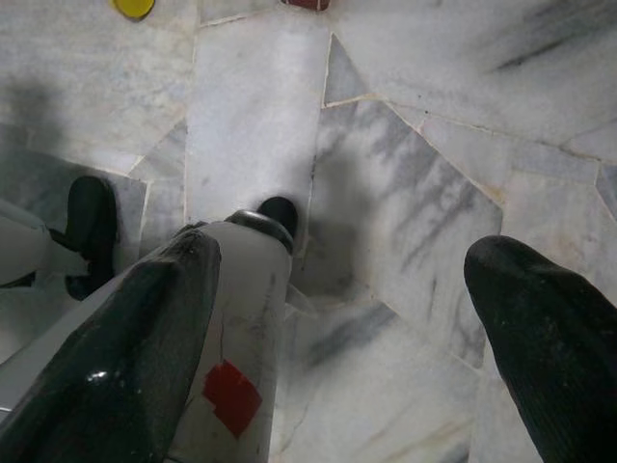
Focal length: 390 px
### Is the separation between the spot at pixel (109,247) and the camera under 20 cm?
Nope

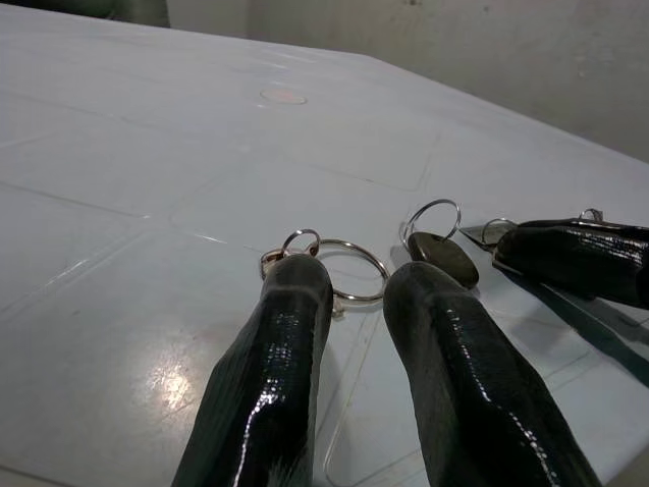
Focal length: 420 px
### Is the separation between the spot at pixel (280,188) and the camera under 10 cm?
Nope

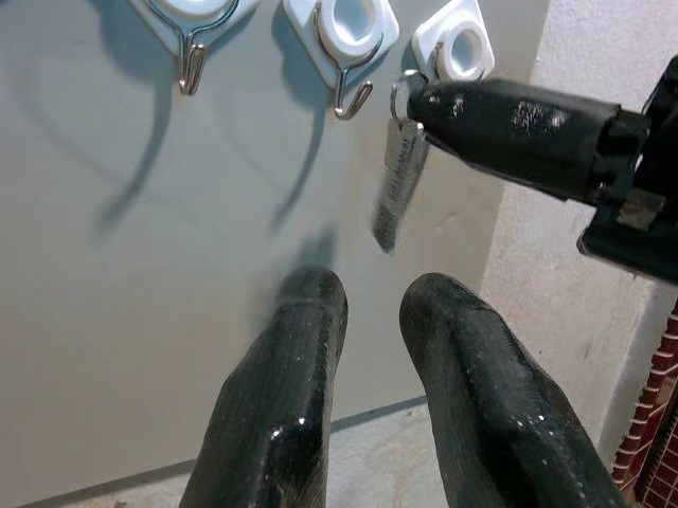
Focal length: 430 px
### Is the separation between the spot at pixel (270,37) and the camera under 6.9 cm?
Nope

